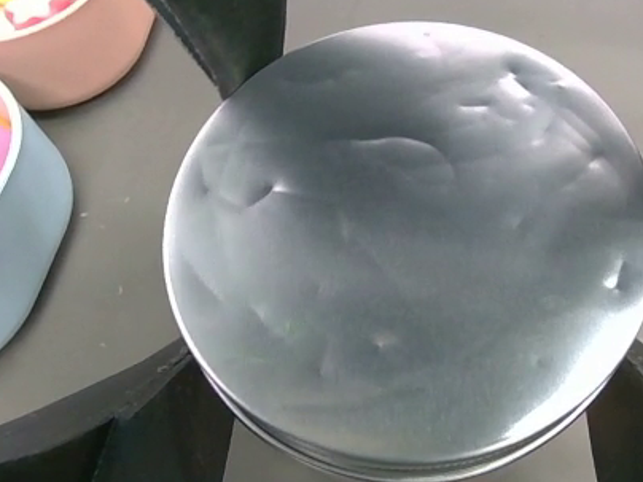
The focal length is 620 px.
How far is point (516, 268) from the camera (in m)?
0.098
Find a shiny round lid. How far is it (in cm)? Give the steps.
Location: (414, 234)
Edge pixels: (209, 376), (613, 116)
Apparent size = √((613 - 209)² + (376 - 116)²) = 480 px
Physical size ≈ 8.0 cm
Distance from the camera = focal length · physical size / apparent size = 620 · 8.0 / 480 = 10.3 cm
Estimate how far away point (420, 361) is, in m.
0.093
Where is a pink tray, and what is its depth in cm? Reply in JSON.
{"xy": [67, 59], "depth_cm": 22.0}
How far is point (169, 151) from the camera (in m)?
0.233
